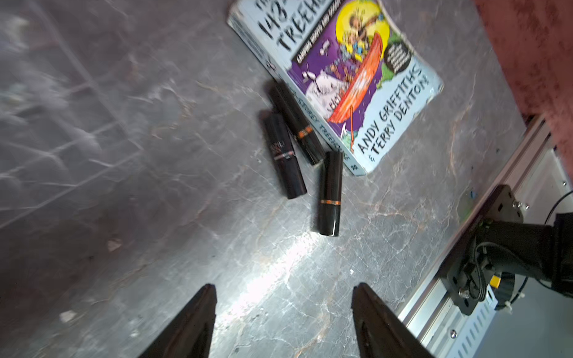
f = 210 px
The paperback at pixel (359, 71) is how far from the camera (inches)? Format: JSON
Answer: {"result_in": 8.4}
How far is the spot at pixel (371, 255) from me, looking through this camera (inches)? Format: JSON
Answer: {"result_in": 9.4}
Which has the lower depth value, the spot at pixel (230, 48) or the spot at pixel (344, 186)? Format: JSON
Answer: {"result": "spot at pixel (230, 48)"}
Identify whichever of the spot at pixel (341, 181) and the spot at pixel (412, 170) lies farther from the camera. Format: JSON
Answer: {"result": "spot at pixel (412, 170)"}
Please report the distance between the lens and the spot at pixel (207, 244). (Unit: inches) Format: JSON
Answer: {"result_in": 6.9}
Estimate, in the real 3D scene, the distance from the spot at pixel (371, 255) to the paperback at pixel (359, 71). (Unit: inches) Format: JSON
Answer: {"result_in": 7.4}
